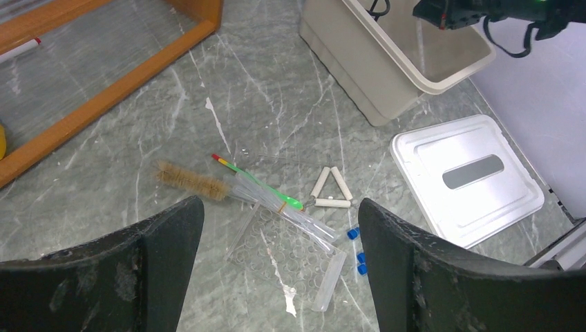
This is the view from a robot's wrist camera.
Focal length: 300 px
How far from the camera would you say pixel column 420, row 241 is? 9.0 centimetres
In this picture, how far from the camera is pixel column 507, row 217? 51.8 centimetres
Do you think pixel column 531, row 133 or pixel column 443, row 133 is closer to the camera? pixel column 443, row 133
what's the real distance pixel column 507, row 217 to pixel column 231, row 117 50.2 centimetres
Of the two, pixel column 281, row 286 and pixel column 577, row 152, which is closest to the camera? pixel column 281, row 286
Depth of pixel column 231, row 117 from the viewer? 44.8 centimetres
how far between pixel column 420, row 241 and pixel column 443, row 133 53.2 centimetres
